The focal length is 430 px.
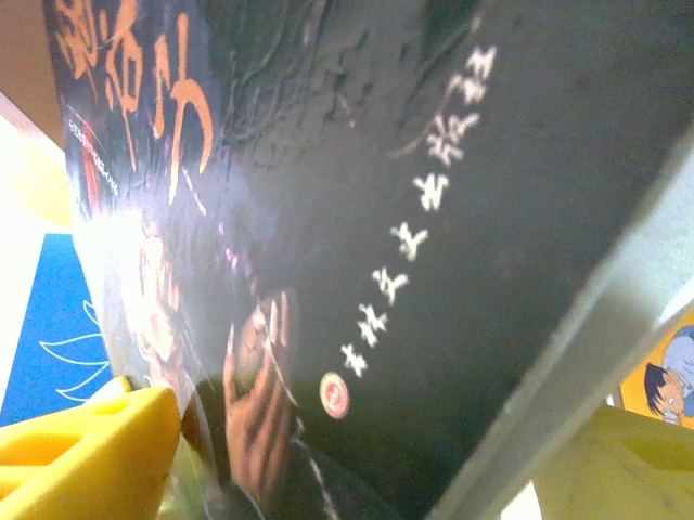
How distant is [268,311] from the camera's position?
6.6cm

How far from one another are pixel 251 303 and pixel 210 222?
0.020 meters

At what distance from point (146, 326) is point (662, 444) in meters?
0.116

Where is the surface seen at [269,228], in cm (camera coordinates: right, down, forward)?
(-1.2, -0.5, 6.6)

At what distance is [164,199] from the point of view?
0.315ft

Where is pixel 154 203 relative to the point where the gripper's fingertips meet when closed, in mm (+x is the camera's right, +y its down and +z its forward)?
(-47, -47, 7)

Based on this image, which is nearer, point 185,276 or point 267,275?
point 267,275

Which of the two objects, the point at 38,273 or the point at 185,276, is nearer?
the point at 185,276

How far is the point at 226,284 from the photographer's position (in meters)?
0.075

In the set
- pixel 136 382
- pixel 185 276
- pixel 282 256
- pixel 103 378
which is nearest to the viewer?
pixel 282 256

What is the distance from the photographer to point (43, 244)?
0.722 metres

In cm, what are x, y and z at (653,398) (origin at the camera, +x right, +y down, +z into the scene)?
(22.5, 10.1, 30.8)

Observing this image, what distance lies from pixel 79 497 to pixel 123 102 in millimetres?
90

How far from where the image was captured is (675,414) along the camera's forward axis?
28.8 centimetres

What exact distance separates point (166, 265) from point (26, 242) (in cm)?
80.2

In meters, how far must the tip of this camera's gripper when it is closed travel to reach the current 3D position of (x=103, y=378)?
0.703

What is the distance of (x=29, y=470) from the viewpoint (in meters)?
0.061

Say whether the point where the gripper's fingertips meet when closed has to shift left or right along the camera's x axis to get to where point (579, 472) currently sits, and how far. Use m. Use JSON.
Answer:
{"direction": "right", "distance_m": 0.039}

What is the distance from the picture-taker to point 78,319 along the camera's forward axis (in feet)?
2.260

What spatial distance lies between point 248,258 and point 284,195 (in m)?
0.013

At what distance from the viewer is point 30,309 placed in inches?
27.08

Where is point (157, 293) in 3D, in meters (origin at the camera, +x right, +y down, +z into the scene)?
(-0.046, 0.008, 0.105)

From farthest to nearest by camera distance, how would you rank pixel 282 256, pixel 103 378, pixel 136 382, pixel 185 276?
pixel 103 378
pixel 136 382
pixel 185 276
pixel 282 256

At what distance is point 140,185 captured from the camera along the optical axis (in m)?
0.107

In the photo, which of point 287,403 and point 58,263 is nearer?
point 287,403

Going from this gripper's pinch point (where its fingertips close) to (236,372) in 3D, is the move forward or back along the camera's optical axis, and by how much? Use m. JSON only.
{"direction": "back", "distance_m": 0.019}
